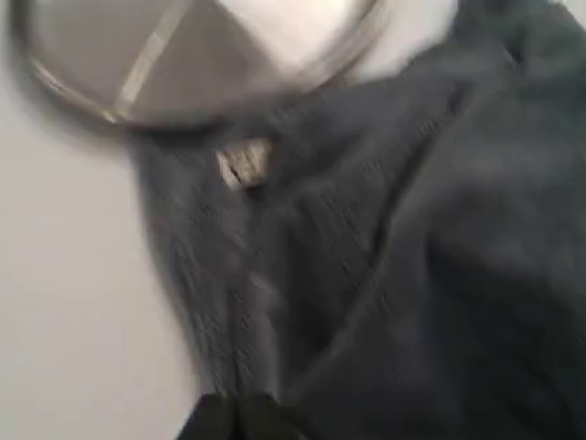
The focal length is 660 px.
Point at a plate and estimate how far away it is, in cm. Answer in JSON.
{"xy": [189, 56], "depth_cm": 43.0}
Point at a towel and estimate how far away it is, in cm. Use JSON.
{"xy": [435, 270], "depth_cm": 29.3}
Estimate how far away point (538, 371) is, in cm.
28.7
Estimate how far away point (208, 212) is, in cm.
38.0
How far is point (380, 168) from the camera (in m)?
0.323
